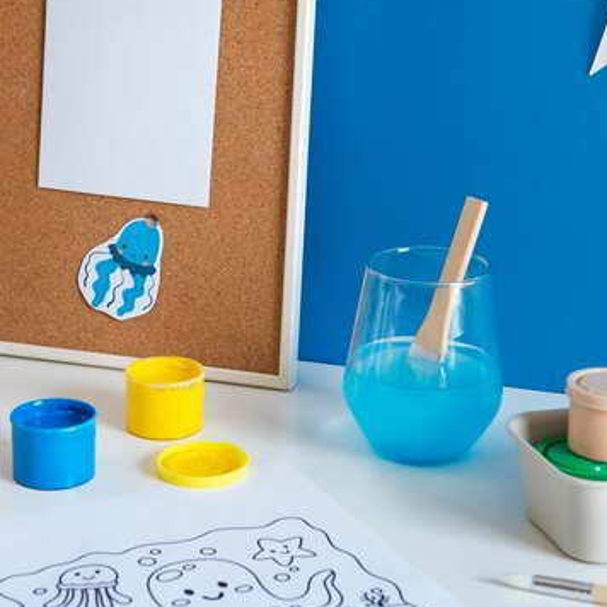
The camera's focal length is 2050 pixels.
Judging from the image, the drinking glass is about 4.3 inches long.
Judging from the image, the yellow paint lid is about 1.8 inches long.
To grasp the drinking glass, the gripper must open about 3.0 inches.
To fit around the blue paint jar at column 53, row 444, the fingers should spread 1.6 inches.
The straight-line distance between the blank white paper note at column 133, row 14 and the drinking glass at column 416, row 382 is 10.5 inches.
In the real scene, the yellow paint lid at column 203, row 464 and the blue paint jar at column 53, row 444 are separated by 3.2 inches, point to point.
